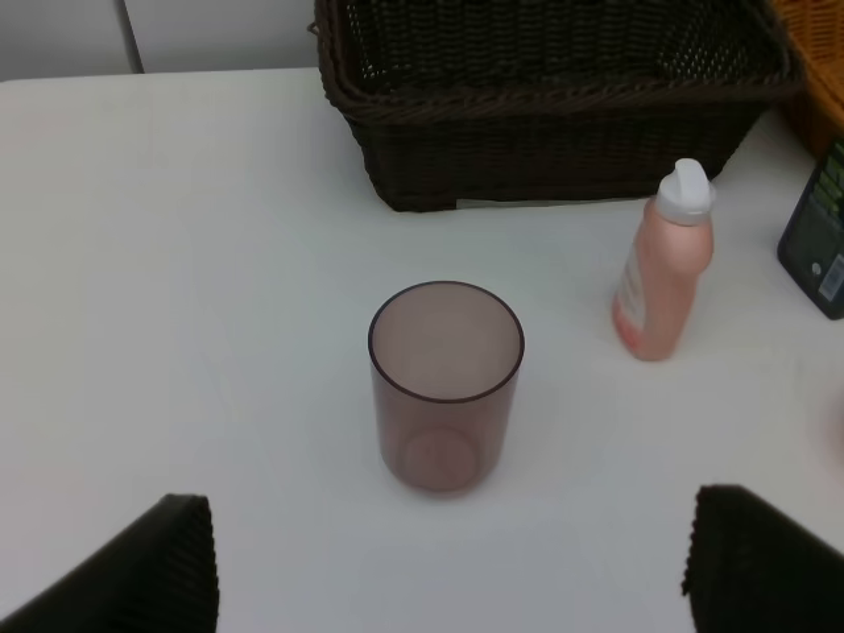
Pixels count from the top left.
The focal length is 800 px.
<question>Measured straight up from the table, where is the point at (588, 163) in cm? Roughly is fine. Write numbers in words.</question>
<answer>four centimetres</answer>
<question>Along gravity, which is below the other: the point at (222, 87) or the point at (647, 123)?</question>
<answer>the point at (222, 87)</answer>
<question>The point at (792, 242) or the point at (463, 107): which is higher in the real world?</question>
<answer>the point at (463, 107)</answer>
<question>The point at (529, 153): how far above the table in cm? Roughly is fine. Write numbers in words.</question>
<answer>five centimetres</answer>
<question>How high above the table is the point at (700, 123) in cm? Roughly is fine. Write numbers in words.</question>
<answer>seven centimetres</answer>
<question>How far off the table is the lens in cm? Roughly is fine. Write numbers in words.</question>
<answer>thirty-seven centimetres</answer>
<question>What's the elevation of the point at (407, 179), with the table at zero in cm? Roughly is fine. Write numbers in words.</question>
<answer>three centimetres</answer>
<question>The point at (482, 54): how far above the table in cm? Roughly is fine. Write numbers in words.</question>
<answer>two centimetres</answer>
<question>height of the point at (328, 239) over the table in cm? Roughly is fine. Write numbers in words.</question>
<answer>zero centimetres</answer>
